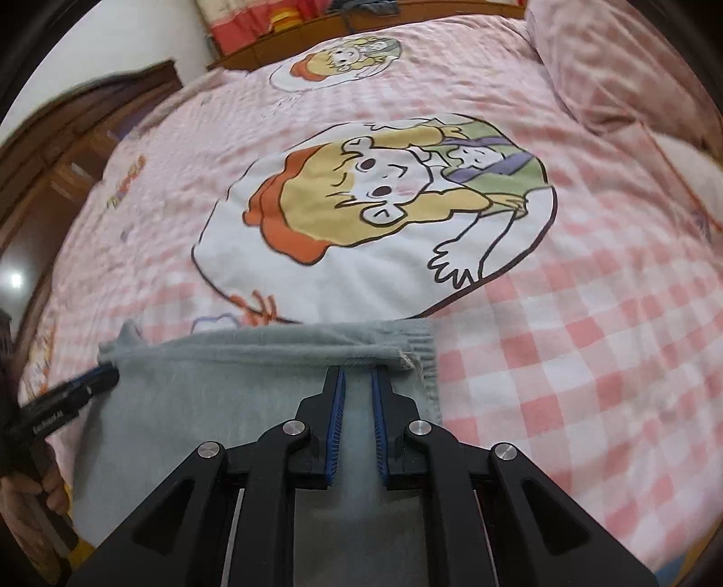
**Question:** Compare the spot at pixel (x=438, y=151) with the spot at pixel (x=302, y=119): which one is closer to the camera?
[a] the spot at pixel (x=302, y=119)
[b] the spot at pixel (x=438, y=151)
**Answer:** [b] the spot at pixel (x=438, y=151)

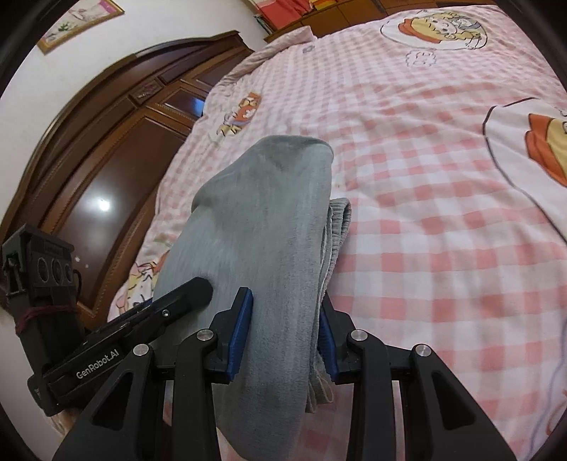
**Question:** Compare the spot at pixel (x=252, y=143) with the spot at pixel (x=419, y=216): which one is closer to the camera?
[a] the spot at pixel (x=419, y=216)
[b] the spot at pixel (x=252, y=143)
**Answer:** [a] the spot at pixel (x=419, y=216)

